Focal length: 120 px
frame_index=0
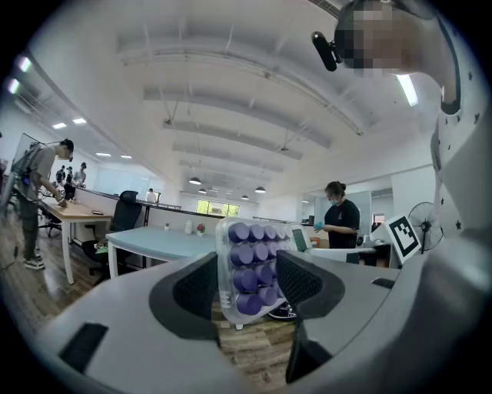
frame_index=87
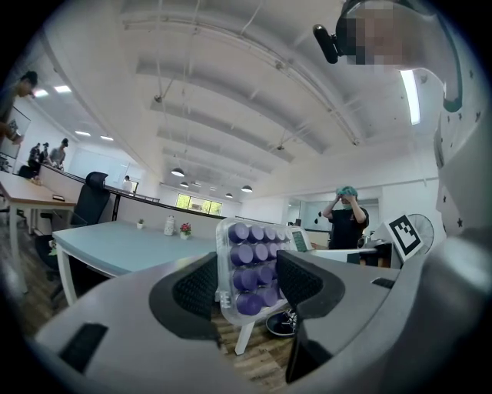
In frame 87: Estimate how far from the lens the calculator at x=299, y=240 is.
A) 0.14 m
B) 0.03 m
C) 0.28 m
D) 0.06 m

A) 0.14 m

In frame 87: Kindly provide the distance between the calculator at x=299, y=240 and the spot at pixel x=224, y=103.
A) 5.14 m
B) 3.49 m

B) 3.49 m

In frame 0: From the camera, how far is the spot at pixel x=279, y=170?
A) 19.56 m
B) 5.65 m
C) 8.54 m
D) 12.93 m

B) 5.65 m

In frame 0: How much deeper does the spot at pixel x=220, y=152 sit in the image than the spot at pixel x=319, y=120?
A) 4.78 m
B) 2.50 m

B) 2.50 m

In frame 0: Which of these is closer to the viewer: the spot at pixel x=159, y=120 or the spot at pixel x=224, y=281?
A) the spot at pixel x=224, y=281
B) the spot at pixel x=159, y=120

A) the spot at pixel x=224, y=281

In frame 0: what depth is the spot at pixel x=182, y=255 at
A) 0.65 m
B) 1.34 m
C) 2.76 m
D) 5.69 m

A) 0.65 m

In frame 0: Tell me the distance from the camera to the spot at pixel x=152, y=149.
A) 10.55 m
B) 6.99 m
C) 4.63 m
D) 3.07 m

D) 3.07 m

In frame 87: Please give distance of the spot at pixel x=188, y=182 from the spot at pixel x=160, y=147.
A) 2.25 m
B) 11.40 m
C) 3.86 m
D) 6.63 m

A) 2.25 m

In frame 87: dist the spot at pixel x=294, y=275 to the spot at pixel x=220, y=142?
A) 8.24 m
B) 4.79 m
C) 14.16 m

B) 4.79 m

